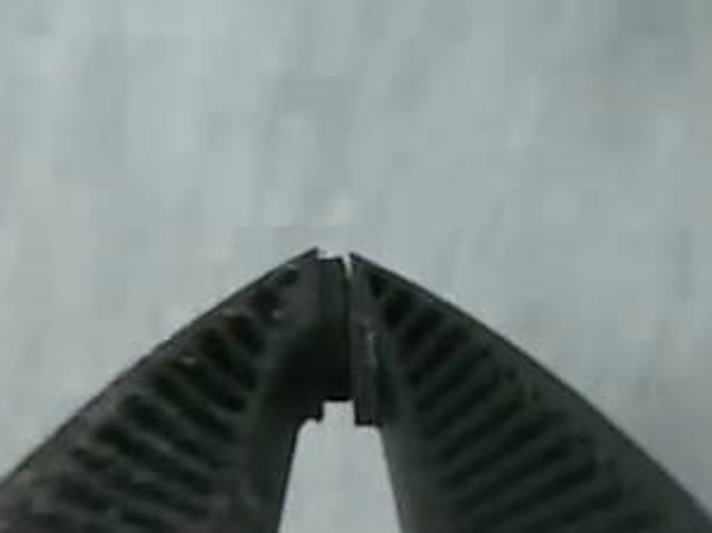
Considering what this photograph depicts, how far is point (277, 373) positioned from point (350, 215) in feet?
0.247

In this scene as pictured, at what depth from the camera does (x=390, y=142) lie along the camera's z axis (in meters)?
0.182

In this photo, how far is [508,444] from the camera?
0.101 m

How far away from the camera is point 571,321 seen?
19.1 centimetres

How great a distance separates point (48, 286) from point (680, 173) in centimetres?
11.0

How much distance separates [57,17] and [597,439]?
11.8 centimetres

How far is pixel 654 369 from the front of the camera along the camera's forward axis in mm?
194

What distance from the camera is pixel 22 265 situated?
18.5 centimetres

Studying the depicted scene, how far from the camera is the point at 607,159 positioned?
0.184 meters

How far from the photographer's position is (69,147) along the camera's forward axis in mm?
180

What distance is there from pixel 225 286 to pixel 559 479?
101mm

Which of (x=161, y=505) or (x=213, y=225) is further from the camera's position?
(x=213, y=225)

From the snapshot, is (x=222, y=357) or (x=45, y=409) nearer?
(x=222, y=357)

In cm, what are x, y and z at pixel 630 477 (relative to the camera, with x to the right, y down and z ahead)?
(2.4, 1.8, 9.6)

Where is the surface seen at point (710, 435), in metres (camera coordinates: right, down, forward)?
(0.065, 0.031, 0.197)

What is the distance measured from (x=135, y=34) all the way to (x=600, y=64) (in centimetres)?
7.8

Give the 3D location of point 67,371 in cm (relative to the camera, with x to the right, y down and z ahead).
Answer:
(-4.9, 1.8, 19.1)

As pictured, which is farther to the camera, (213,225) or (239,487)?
(213,225)

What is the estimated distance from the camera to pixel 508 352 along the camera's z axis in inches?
4.47

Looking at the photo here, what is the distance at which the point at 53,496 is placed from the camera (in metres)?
0.096
